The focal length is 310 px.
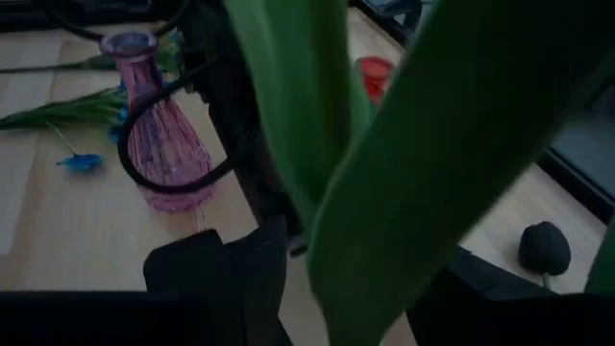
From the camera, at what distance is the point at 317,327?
227 millimetres

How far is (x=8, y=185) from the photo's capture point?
0.935 ft

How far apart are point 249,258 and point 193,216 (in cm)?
22.9

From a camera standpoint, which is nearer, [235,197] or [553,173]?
[235,197]

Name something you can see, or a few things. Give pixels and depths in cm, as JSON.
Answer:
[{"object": "dark bud", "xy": [545, 249], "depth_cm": 25.3}, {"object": "ribbed pink vase", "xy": [164, 144], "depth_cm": 24.4}]

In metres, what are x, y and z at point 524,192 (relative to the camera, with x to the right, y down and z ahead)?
(0.229, 0.019, 0.332)

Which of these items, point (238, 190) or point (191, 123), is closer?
point (238, 190)

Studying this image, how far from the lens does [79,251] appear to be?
25.0 centimetres

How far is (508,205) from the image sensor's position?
0.318 meters

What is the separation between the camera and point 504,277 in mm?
64

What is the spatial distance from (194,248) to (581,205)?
1.263 ft

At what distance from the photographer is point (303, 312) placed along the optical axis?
23.2 centimetres

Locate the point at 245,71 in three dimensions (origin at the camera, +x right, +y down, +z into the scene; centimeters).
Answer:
(-3.5, -5.6, 17.0)

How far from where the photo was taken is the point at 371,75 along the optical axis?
0.267m

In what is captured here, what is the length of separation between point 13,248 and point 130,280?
0.331ft

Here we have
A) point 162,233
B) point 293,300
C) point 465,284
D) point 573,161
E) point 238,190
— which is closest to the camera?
point 465,284

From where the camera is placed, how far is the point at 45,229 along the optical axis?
0.260 meters

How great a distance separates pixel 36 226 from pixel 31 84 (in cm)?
23.3
